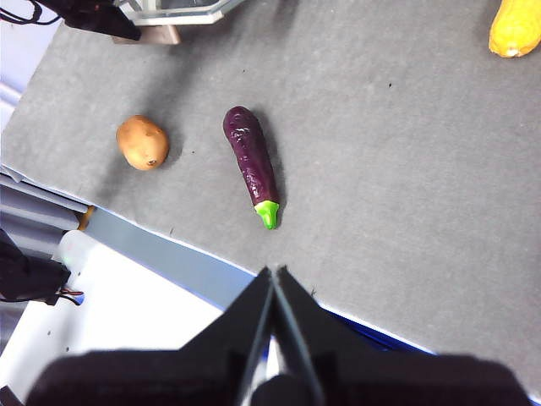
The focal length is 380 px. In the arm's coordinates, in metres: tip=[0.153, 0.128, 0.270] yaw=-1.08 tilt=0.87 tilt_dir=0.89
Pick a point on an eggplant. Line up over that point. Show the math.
Eggplant: pixel (252, 162)
Spot straight below the gripper: (393, 334)
Error right in the image ≈ -0.133 m
Error up in the image ≈ 0.190 m
Image right, in the arm's axes = (cos(yaw), sin(yaw)) = (cos(-1.08), sin(-1.08)) = (0.471, -0.882)
Image up, in the arm's axes = (-sin(yaw), cos(yaw)) = (0.882, 0.471)
Move = error right × image right + error up × image up = -0.133 × (0.471, -0.882) + 0.190 × (0.882, 0.471) = (0.105, 0.207) m
Target = tip + move = (0.153, 0.128) + (0.105, 0.207) = (0.258, 0.335) m
Distance to move = √(0.105² + 0.207²) = 0.232 m
Already lined up (within 0.02 m)? 0.232 ≥ 0.02, so no
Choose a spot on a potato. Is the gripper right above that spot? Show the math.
Potato: pixel (143, 143)
Spot straight below the gripper: (393, 334)
Error right in the image ≈ -0.292 m
Error up in the image ≈ 0.245 m
Image right, in the arm's axes = (cos(yaw), sin(yaw)) = (cos(-1.08), sin(-1.08)) = (0.471, -0.882)
Image up, in the arm's axes = (-sin(yaw), cos(yaw)) = (0.882, 0.471)
Move = error right × image right + error up × image up = -0.292 × (0.471, -0.882) + 0.245 × (0.882, 0.471) = (0.079, 0.373) m
Target = tip + move = (0.153, 0.128) + (0.079, 0.373) = (0.232, 0.501) m
Distance to move = √(0.079² + 0.373²) = 0.381 m
Lined up (within 0.02 m)? 0.381 ≥ 0.02, so no
